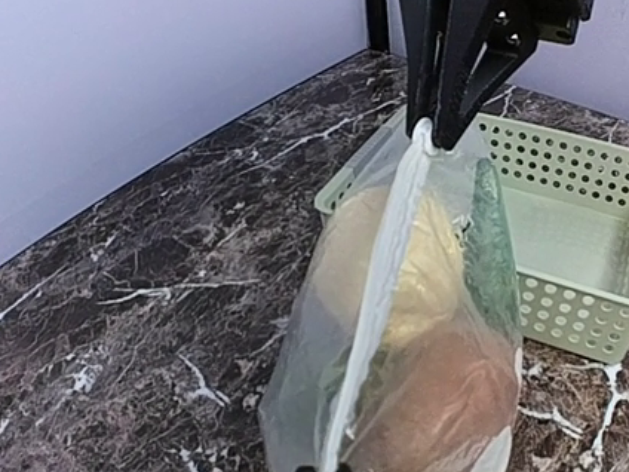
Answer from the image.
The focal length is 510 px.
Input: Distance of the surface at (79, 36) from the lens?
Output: 54.7 cm
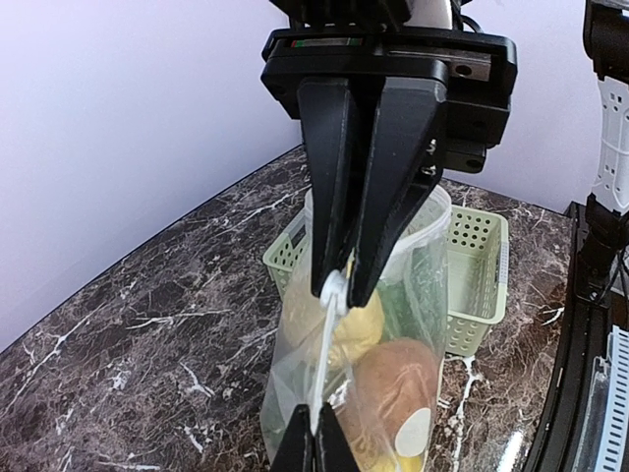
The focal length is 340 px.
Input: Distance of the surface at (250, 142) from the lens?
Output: 80.4 cm
